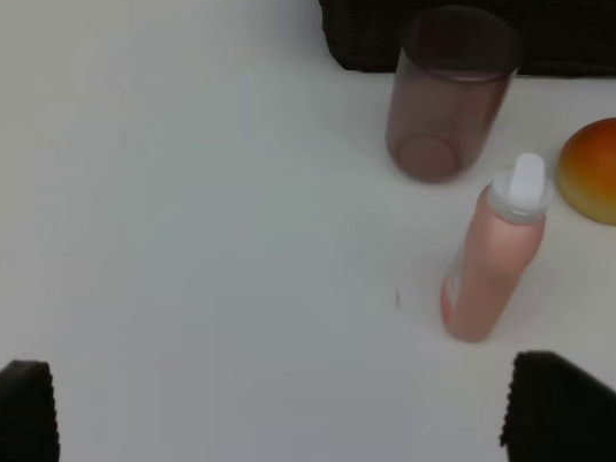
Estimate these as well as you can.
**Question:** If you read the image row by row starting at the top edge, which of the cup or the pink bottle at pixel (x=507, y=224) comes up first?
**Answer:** the cup

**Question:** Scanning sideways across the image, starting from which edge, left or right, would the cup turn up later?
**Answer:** left

